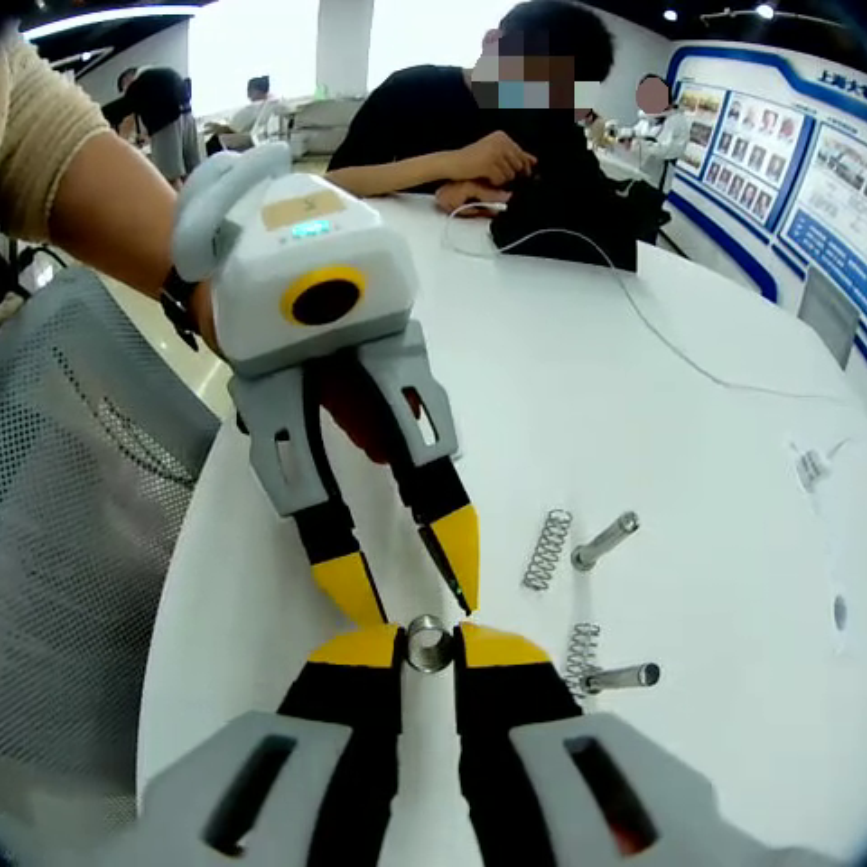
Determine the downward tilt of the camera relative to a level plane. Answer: 53°
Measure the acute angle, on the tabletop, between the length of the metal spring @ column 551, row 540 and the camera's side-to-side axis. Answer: 63°
